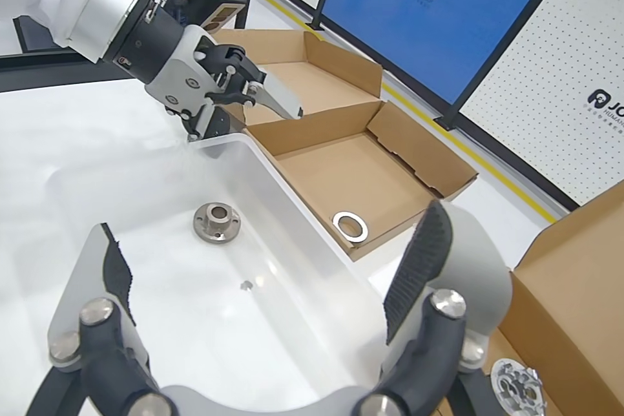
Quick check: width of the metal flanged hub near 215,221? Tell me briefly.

The metal flanged hub near 215,221 is approximately 2.0 inches in width.

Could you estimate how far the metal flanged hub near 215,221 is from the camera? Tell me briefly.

In camera coordinates, the metal flanged hub near 215,221 has a depth of 13.7 inches.

